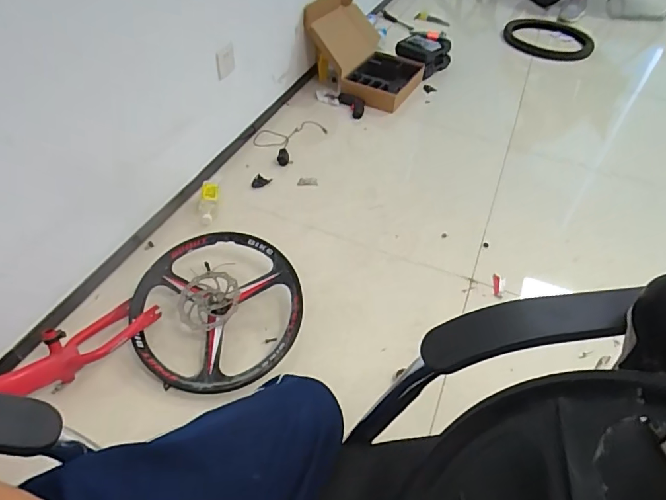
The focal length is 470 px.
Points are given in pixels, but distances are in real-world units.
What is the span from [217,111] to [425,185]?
767 mm

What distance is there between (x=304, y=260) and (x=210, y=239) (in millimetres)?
314

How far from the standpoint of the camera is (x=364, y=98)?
196.6 centimetres

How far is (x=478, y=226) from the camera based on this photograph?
150.1cm

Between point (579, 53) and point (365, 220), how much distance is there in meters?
1.668

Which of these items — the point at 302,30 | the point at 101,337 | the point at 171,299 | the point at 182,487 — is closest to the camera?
the point at 182,487

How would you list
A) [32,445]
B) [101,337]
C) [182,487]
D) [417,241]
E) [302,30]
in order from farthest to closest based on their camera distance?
1. [302,30]
2. [417,241]
3. [101,337]
4. [182,487]
5. [32,445]

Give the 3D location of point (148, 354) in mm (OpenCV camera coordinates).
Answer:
(-432, 245, 1093)

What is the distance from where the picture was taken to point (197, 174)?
1.480 meters

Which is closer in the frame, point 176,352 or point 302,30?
point 176,352

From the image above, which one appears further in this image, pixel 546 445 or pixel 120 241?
pixel 120 241

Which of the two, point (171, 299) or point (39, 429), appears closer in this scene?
point (39, 429)

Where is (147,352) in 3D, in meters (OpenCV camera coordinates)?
(-0.435, 0.241, 1.094)

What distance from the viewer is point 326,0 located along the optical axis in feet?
6.703

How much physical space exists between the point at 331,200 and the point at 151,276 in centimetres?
64.8

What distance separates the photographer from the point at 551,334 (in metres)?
0.413

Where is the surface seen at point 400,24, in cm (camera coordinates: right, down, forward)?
(36.7, -121.8, 253.0)

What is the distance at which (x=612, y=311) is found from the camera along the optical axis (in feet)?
1.426

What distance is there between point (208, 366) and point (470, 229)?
0.898m

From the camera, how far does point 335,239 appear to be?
149.8 cm

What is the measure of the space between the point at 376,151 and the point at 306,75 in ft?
1.763

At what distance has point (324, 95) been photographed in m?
2.067

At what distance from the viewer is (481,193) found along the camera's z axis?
1646 millimetres
